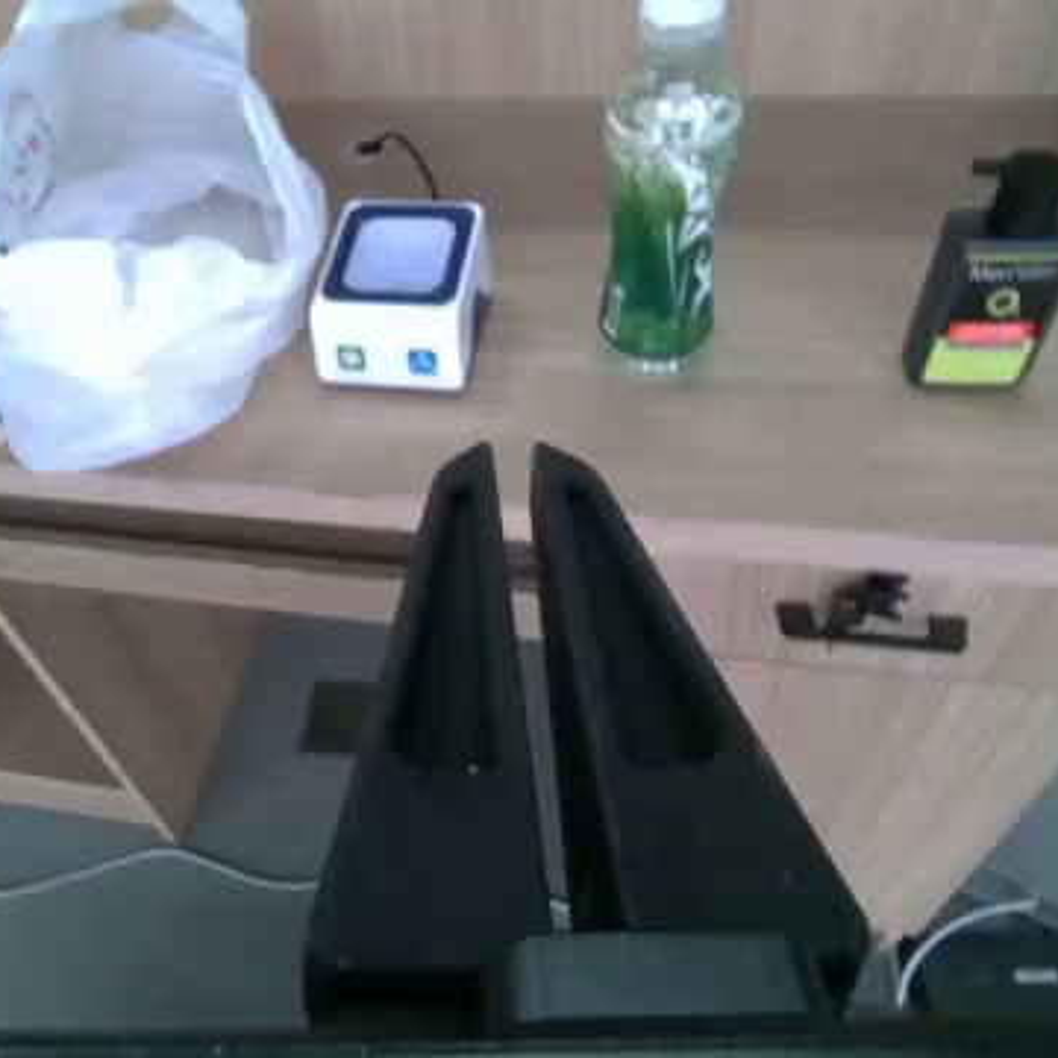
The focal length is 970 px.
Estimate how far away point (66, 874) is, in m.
1.207
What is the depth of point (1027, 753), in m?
0.705
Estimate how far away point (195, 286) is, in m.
0.541
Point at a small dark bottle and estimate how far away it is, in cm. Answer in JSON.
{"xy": [1009, 251], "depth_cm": 51.5}
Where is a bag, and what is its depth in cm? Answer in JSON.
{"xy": [127, 210], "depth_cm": 75.8}
